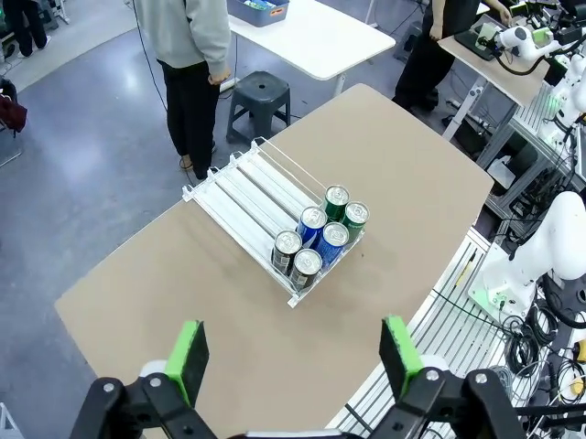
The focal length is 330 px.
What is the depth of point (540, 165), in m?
1.467
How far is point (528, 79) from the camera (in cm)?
149.6
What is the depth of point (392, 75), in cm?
275.1
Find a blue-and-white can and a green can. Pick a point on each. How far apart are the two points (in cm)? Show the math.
Blue-and-white can: at (314, 219), depth ≈ 63.4 cm
Green can: at (357, 214), depth ≈ 65.2 cm
Difference in the image plane ≈ 8.8 cm
Depth difference = 65.2 - 63.4 = 1.8 cm
Total distance = √(difference in the image plane² + depth difference²) = √(8.8² + 1.8²) = 9.0 cm
